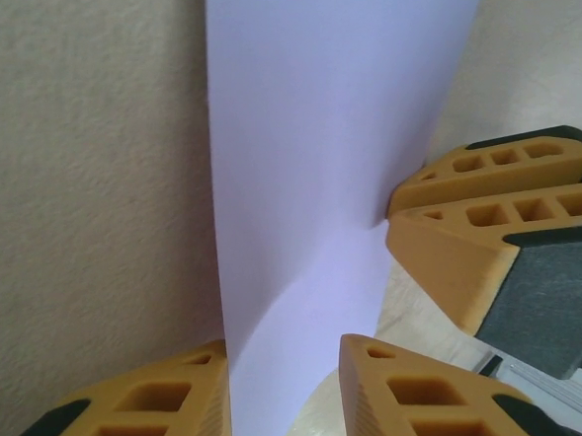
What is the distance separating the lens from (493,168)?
129mm

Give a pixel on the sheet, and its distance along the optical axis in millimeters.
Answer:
(316, 125), 95 millimeters

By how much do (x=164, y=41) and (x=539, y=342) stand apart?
0.13 metres

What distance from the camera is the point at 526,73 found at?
18.5 cm

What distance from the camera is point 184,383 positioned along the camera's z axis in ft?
0.23

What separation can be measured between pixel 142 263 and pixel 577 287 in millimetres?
108

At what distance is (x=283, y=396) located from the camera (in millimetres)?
140

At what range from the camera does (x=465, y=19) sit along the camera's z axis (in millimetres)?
126

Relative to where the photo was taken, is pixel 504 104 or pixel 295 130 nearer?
pixel 295 130

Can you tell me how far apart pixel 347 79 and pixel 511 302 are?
3.01 inches

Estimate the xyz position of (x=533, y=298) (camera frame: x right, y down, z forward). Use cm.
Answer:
(6.7, 2.2, 10.7)

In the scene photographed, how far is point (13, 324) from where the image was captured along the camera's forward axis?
0.211ft

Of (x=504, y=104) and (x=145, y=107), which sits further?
(x=504, y=104)

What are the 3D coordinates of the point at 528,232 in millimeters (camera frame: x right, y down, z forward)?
(63, 4, 102)

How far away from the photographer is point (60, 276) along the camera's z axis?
0.07 m

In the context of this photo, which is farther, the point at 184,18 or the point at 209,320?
the point at 209,320

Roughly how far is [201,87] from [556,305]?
0.11 metres

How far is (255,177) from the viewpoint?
8.7 centimetres
